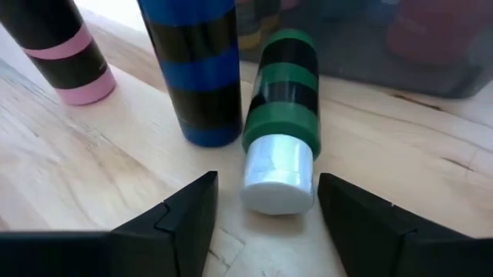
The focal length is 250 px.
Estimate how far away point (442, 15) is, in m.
0.116
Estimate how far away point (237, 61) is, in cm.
10.4
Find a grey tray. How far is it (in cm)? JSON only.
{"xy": [370, 53], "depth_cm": 14.3}
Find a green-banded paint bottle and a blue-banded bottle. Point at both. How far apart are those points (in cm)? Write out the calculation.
Green-banded paint bottle: at (281, 108), depth ≈ 10.0 cm
Blue-banded bottle: at (196, 77), depth ≈ 9.5 cm
Offset in the image plane ≈ 3.5 cm
Depth offset = 10.0 − 9.5 = 0.5 cm
Total distance = √(offset in the image plane² + depth offset²) = √(3.5² + 0.5²) = 3.5 cm
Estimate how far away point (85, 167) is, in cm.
12.7
